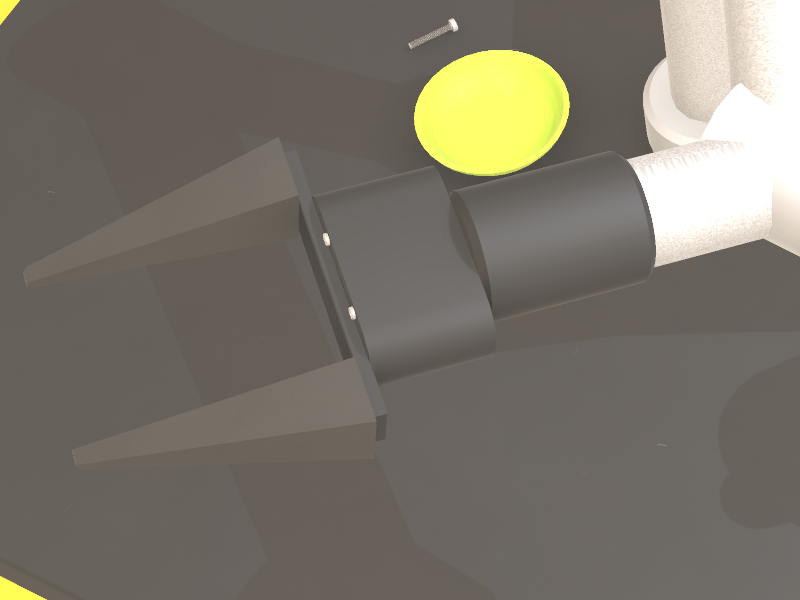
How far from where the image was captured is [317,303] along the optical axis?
1285 millimetres

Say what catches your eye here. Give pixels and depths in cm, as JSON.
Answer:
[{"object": "bowl", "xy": [492, 112], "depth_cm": 133.3}]

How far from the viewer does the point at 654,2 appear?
1.364 metres

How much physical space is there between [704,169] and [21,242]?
21.66 inches

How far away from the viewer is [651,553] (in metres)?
1.165

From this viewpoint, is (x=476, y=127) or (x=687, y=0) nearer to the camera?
(x=687, y=0)

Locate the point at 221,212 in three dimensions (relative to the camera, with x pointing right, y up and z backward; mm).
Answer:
(-70, 34, -906)

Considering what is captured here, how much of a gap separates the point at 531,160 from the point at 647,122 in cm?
6.7

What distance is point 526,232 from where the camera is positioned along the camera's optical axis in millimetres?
892

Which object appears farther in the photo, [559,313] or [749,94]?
[559,313]

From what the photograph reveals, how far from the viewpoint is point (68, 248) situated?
2.970ft

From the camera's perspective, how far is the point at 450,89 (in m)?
1.339

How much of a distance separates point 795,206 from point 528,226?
0.353 feet

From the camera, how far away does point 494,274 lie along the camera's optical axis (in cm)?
89.0

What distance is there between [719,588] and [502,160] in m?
0.294

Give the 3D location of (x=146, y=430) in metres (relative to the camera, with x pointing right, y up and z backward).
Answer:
(-0.095, -0.049, -0.868)

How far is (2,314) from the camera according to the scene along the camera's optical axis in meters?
1.318

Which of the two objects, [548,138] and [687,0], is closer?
[687,0]
